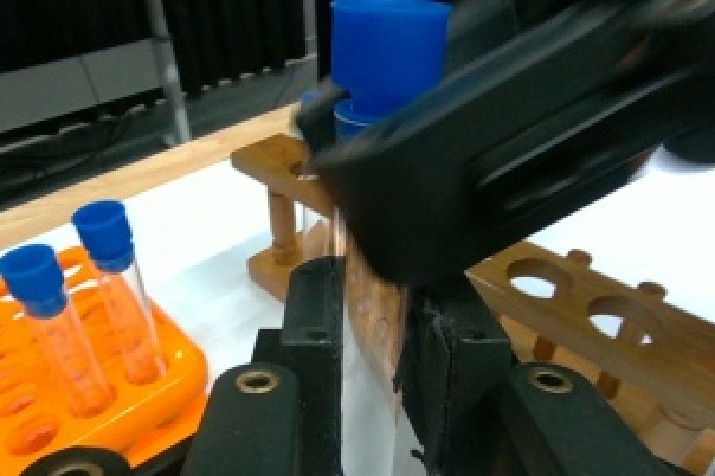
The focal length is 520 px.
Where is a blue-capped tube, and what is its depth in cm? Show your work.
Position in the image: (29, 268)
Endpoints: (36, 341), (79, 320)
Size in pixels = √((79 - 36)² + (341 - 320)²) = 48 px
True size ≈ 1.5 cm
Depth = focal length · true size / size in pixels = 520 · 1.5 / 48 = 16.2 cm
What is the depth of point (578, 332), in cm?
16.1
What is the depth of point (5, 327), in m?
0.226
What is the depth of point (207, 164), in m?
0.492
